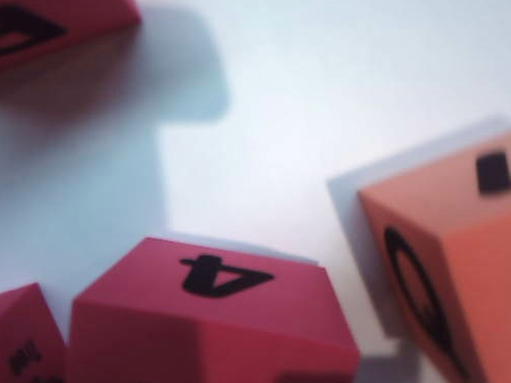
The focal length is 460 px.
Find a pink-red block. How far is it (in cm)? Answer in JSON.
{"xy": [198, 341], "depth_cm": 7.8}
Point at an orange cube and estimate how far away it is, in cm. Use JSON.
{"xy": [471, 227], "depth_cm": 7.8}
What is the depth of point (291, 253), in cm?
12.9
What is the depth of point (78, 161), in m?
0.120
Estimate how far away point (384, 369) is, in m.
0.138
